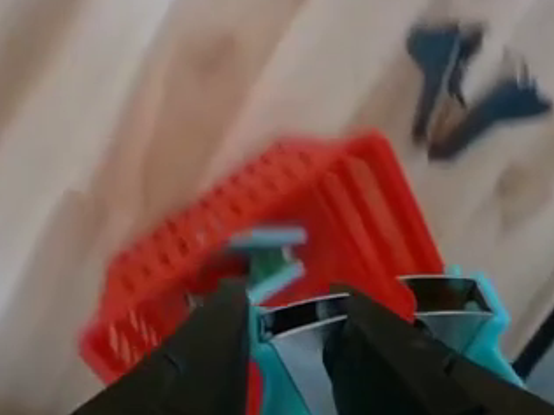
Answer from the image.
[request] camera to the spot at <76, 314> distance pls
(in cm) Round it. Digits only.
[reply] 22
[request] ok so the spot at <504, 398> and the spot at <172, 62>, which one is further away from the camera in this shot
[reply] spot at <172, 62>
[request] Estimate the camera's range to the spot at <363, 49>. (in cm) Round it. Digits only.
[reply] 23
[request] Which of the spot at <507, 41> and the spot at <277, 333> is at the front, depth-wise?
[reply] spot at <277, 333>
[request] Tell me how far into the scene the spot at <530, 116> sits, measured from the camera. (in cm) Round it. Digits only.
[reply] 28
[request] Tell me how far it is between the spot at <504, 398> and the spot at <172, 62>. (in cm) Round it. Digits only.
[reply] 17
